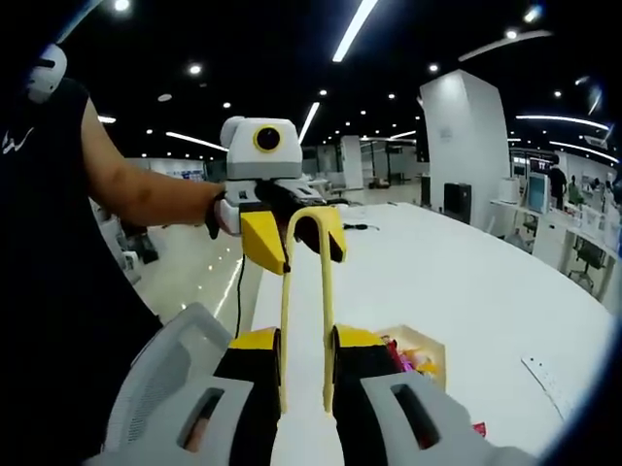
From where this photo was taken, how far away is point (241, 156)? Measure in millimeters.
180
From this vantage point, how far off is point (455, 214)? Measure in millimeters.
2186
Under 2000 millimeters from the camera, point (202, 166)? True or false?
false
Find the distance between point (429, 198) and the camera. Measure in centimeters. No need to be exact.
306
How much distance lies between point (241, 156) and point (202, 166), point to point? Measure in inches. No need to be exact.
272
